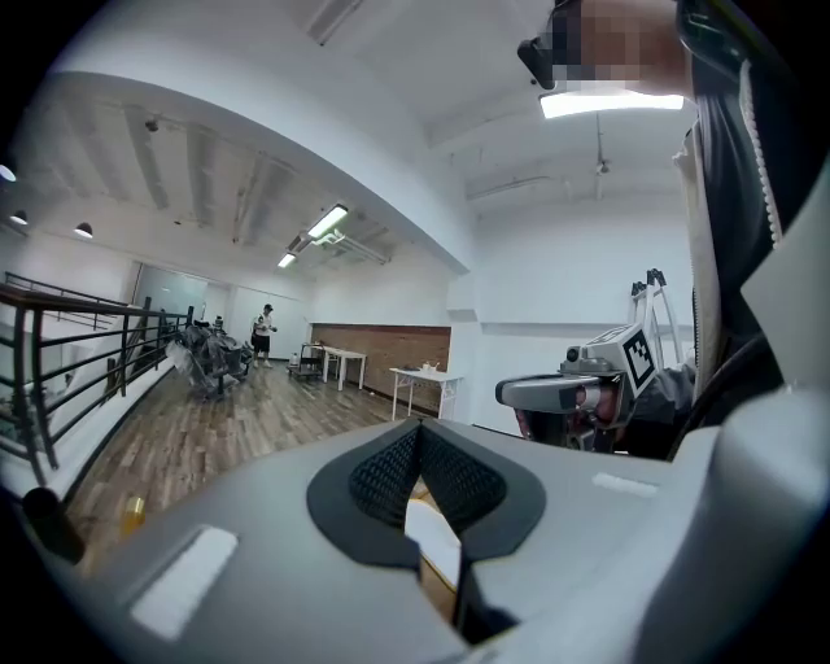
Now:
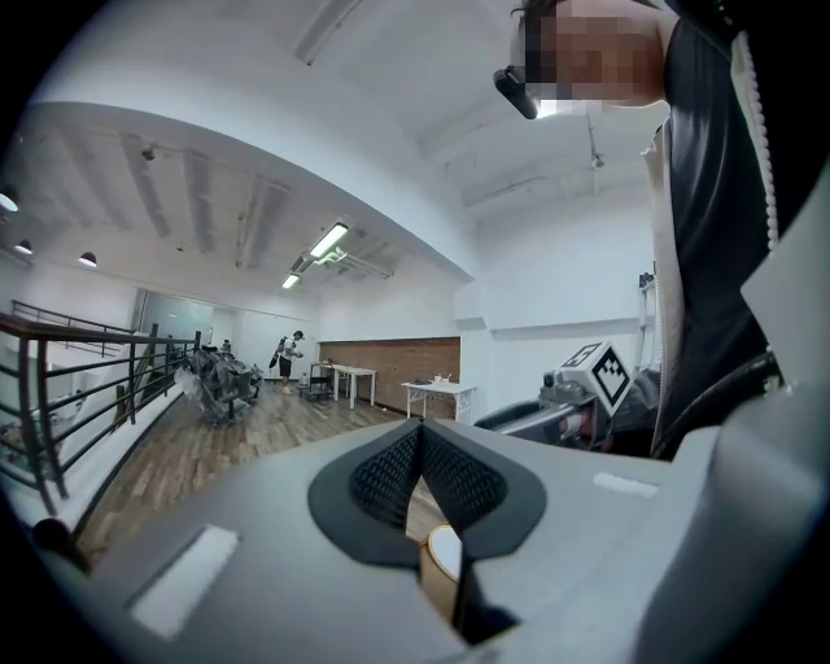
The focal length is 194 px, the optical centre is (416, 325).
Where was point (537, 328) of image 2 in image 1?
[527, 325]
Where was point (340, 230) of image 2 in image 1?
[340, 212]
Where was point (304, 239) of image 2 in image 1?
[303, 218]
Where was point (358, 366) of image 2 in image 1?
[349, 349]
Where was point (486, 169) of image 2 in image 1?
[492, 163]
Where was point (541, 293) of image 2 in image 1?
[534, 291]
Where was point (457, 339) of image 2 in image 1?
[447, 329]
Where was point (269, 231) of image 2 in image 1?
[268, 208]
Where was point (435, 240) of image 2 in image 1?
[433, 229]
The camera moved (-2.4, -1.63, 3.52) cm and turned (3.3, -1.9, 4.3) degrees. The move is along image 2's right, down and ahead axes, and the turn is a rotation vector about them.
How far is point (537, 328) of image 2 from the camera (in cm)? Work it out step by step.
In image 1: (527, 325)
Lens distortion: too large to triangulate
Estimated depth ~ 214.3 cm
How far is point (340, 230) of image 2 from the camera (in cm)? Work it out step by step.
In image 1: (340, 212)
Lens distortion: too large to triangulate
Estimated depth ~ 256.8 cm
